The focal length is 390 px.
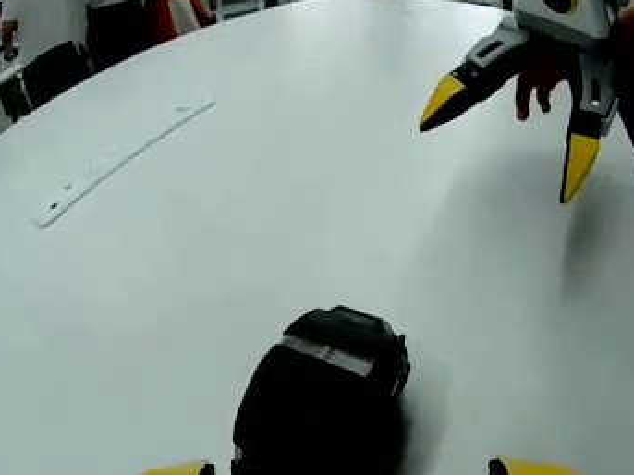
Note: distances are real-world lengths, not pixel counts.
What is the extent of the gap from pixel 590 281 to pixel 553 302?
40mm

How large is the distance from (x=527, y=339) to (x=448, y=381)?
0.058 meters

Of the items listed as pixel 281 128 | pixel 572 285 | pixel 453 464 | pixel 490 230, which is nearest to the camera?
pixel 453 464

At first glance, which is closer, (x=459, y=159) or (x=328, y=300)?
(x=328, y=300)

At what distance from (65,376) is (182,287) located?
0.112 meters

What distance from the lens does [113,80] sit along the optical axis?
0.830 meters

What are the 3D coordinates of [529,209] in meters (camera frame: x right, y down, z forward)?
(0.172, -0.026, 0.287)

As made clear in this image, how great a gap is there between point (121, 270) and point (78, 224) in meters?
0.121

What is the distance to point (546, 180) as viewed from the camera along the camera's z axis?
0.316m

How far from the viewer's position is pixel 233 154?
409mm

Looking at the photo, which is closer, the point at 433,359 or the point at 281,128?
the point at 433,359

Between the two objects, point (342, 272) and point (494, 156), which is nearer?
point (342, 272)

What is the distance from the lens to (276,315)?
24.3 cm

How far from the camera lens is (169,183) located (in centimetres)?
38.4

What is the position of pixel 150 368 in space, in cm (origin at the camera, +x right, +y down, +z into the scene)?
(-10.8, 8.0, 22.4)

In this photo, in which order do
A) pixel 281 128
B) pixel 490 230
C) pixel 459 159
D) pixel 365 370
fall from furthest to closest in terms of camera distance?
pixel 281 128 > pixel 459 159 > pixel 490 230 > pixel 365 370

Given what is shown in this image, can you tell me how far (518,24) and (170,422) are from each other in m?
0.354

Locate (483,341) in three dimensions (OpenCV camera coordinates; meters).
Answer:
(0.096, 0.060, 0.208)

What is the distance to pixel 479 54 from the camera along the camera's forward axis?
0.242 metres

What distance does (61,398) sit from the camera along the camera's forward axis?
212mm

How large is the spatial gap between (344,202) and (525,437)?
22.2 cm

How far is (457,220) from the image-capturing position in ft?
0.943

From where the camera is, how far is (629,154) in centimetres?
34.8
